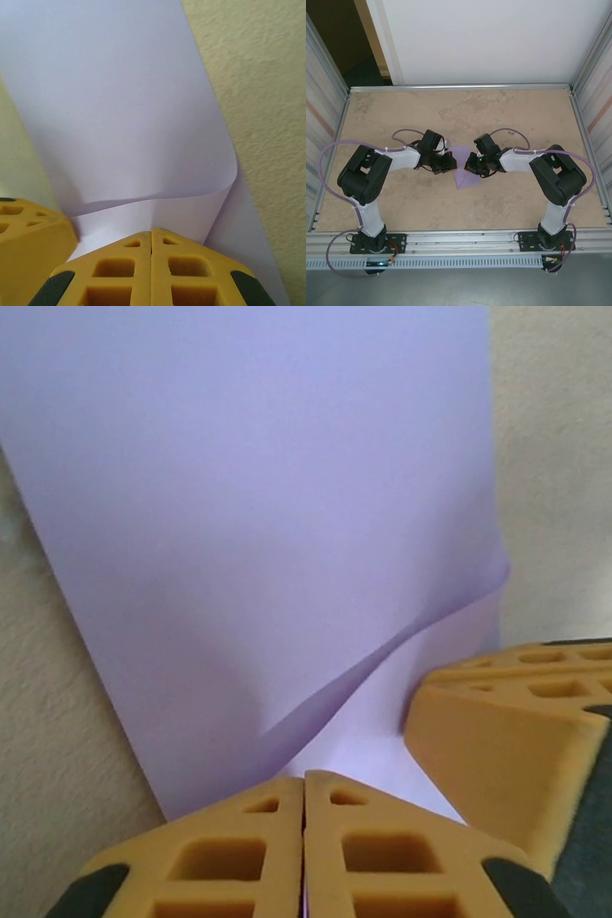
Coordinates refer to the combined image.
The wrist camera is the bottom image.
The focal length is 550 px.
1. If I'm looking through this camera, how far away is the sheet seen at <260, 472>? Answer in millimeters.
~84 millimeters
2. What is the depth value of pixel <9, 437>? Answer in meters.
~0.060 meters
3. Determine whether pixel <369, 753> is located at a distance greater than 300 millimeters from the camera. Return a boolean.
false
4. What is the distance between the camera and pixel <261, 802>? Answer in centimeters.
~8.2 centimeters
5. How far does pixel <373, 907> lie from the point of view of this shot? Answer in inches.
~2.3 inches
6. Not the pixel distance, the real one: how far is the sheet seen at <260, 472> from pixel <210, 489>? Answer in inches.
~0.4 inches
